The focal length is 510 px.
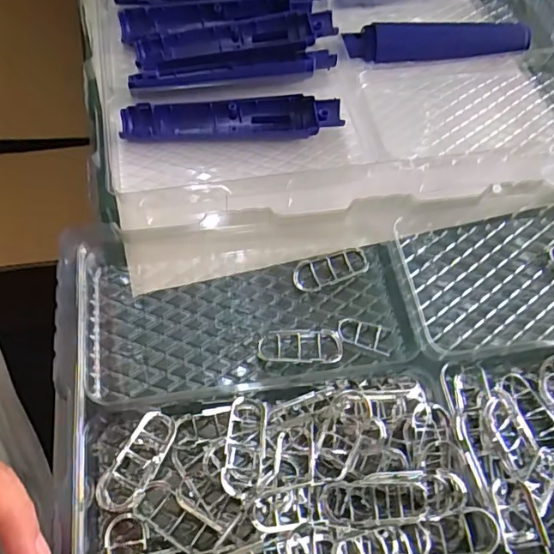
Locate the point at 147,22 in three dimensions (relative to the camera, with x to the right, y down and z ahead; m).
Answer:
(-0.110, -0.218, 0.433)

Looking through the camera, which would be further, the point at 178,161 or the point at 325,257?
the point at 178,161

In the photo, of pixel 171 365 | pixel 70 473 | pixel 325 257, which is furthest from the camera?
pixel 325 257

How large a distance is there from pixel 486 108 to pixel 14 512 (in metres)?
0.427

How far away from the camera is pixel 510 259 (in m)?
0.360

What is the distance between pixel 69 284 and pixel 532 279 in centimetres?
30.8

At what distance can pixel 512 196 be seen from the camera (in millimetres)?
370

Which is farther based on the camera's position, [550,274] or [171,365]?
[550,274]

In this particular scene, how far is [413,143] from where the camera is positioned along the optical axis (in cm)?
40.3

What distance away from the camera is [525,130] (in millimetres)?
419

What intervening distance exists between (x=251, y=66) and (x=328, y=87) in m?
0.066

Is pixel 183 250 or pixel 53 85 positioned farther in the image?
pixel 53 85

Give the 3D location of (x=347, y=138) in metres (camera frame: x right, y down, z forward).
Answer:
(0.057, -0.112, 0.411)

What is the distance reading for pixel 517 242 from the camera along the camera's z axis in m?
0.366

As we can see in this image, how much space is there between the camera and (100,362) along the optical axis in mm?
305

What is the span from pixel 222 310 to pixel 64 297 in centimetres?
9.5

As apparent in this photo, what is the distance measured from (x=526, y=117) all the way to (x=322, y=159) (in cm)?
18.2

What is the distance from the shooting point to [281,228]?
0.347m

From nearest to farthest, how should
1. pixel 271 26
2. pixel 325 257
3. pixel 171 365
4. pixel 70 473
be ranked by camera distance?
pixel 70 473 → pixel 171 365 → pixel 325 257 → pixel 271 26

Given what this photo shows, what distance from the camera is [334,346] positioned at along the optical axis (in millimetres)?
319

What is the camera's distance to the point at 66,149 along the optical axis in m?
0.547

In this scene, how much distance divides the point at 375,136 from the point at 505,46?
15.9cm

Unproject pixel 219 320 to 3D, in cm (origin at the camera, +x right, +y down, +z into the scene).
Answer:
(-3.7, 2.8, 32.5)
